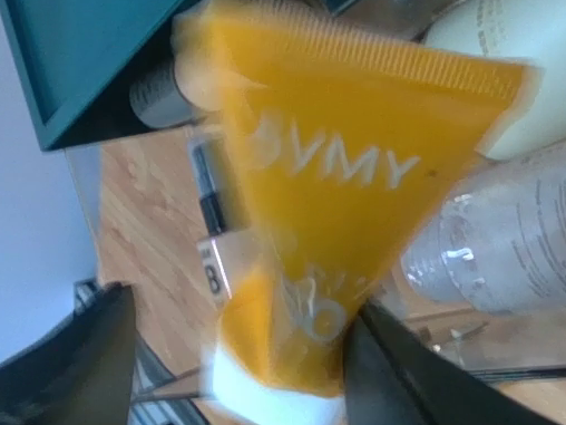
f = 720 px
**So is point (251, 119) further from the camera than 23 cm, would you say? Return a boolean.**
False

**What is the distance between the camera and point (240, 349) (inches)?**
Approximately 5.4 in

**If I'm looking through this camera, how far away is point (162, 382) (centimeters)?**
Approximately 67.2 cm

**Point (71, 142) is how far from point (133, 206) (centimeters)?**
Approximately 32.4 cm

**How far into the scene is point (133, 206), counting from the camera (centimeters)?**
Approximately 64.9 cm

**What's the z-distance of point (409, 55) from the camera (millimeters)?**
Approximately 98 mm

